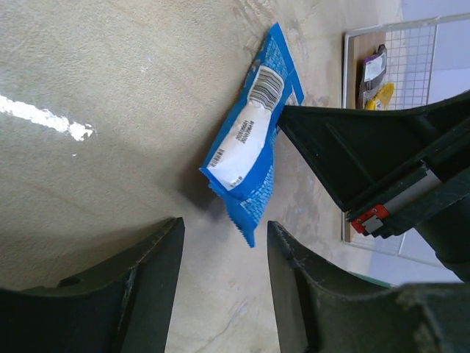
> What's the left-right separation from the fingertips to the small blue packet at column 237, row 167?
Right by 0.7 cm
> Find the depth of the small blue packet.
Roughly 14.4 cm
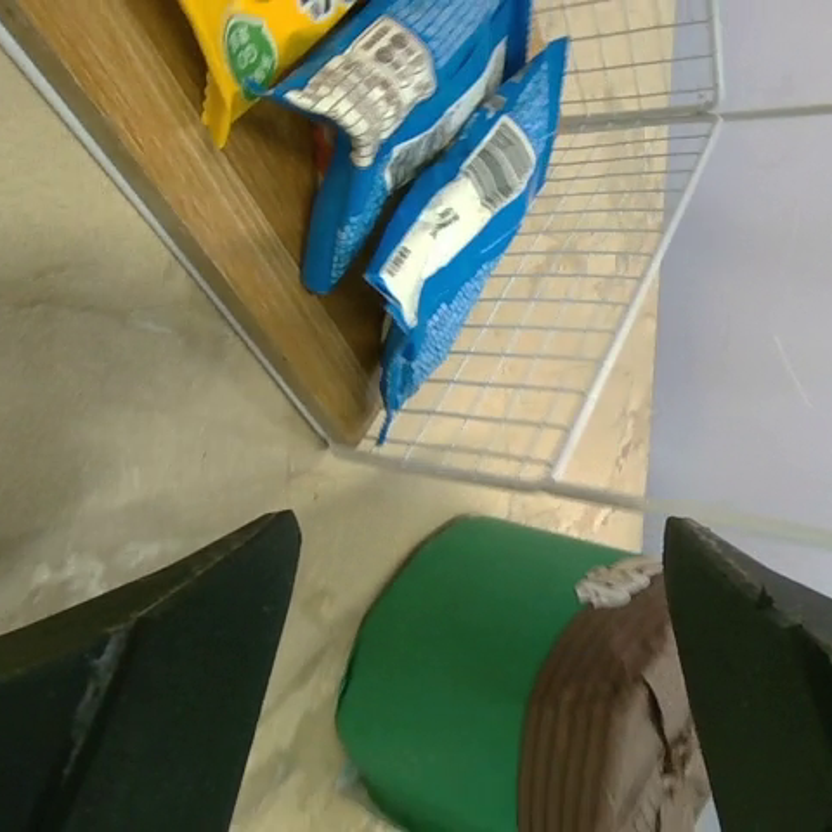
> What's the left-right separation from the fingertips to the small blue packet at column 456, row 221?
Left by 0.8 cm
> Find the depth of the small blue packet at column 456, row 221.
Roughly 19.2 cm
